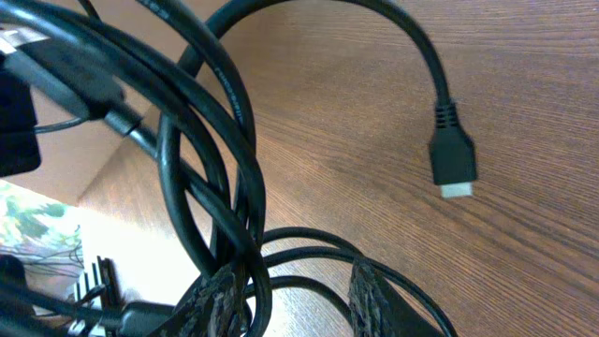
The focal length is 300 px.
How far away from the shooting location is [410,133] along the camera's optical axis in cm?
29.3

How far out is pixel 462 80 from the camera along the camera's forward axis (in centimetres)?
28.8

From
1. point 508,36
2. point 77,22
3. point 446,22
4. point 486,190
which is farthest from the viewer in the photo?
point 446,22

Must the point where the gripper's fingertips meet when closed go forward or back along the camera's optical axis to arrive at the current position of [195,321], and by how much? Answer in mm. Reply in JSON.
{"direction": "back", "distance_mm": 36}

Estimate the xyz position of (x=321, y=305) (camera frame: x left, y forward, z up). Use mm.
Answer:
(-21, 258, -118)

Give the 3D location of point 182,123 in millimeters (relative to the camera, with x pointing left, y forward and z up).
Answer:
(31, 84, 12)

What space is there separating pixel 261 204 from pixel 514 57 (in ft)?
0.940

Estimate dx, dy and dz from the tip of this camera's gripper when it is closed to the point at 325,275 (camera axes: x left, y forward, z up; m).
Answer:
(-0.025, 0.175, -0.062)

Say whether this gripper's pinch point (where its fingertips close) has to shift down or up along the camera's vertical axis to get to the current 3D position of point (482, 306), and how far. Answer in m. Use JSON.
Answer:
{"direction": "down", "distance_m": 0.055}

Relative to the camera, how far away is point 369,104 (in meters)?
0.344

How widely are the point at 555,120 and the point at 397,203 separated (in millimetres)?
131

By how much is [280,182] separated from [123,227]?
1.188 feet

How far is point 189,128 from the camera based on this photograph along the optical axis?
85 millimetres

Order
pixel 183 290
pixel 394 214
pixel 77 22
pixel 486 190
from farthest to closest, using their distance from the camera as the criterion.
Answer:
pixel 183 290, pixel 394 214, pixel 486 190, pixel 77 22

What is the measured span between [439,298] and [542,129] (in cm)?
14.7

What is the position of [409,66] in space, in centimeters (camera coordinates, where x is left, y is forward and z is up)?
(-12.5, 33.7, 11.2)

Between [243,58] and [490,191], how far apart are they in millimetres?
519

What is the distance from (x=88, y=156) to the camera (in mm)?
768

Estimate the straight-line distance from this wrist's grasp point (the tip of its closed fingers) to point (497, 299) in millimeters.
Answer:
168

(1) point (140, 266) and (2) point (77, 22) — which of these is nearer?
(2) point (77, 22)

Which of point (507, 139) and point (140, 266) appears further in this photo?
point (140, 266)

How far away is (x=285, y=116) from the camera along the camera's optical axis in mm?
427

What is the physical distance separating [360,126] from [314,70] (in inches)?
5.98

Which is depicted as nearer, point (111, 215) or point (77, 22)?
point (77, 22)

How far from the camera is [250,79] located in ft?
1.802

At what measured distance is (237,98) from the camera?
0.092 meters

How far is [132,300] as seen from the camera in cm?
42.0
